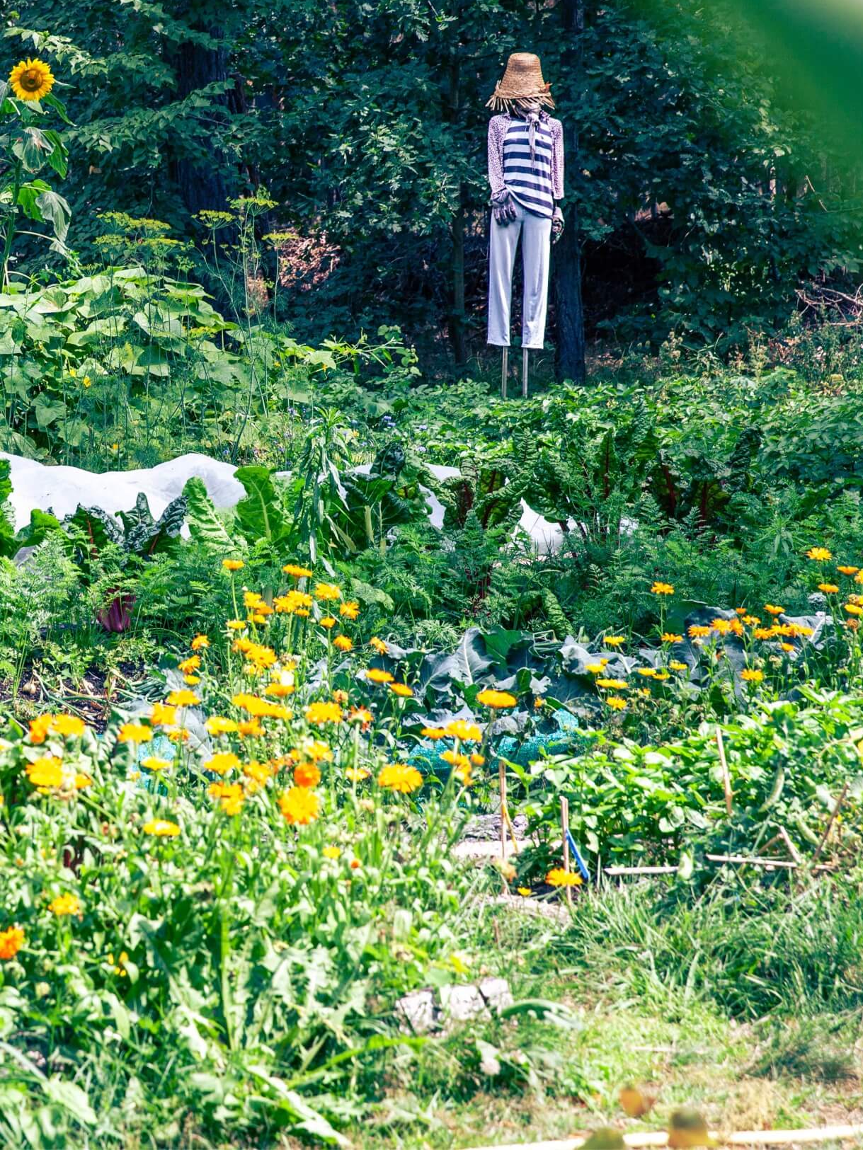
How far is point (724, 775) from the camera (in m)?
11.478
